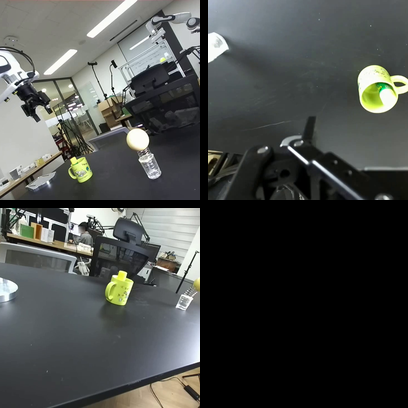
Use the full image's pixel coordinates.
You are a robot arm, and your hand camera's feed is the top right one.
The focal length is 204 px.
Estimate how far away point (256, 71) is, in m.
0.547
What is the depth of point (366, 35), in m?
0.490
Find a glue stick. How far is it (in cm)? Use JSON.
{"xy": [388, 96], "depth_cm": 44.5}
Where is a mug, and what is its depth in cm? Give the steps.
Pixel: (372, 73)
Endpoints: (370, 112), (388, 72)
Apparent size = sqrt((388 - 370)**2 + (112 - 72)**2) = 44 px
Physical size ~ 10.3 cm
Distance = focal length * physical size / apparent size = 204 * 10.3 / 44 = 47.8 cm
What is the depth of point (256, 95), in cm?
58.4
